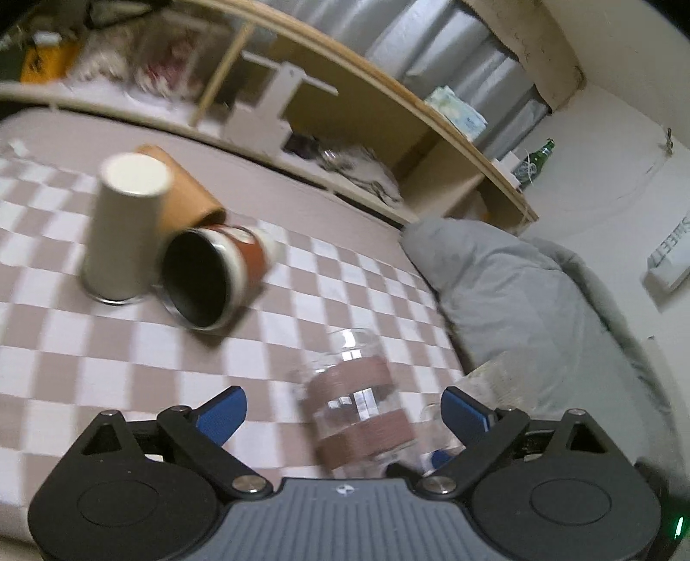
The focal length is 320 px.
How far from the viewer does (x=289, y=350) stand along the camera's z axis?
31.0 centimetres

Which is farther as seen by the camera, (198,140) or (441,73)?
(441,73)

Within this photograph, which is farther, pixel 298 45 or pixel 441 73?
pixel 441 73

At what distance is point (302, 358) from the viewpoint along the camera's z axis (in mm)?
314

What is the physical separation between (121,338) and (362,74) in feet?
2.043

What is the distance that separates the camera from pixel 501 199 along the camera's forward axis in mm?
1039

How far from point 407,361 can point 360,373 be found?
18.0cm

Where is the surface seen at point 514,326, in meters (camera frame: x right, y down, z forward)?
(0.344, 0.023, 0.588)

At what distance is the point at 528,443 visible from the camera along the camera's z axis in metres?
0.081

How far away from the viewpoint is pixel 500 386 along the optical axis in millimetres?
282

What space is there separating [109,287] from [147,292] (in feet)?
0.127

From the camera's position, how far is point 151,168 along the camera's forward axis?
0.615 ft

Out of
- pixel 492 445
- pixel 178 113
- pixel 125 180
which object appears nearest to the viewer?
pixel 492 445

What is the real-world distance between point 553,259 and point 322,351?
2.601 ft

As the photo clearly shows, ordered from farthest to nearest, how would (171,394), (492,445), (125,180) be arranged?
(171,394) → (125,180) → (492,445)

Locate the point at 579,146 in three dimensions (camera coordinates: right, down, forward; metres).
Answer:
(0.863, -0.619, 0.820)

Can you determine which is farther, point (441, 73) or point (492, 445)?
point (441, 73)

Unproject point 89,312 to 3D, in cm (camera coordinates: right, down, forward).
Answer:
(-20.6, -0.2, 20.1)

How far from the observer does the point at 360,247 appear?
644mm

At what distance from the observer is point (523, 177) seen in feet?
3.151

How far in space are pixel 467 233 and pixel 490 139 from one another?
61.0 centimetres

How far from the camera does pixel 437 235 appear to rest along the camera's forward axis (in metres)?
0.742

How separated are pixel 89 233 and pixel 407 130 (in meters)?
0.959
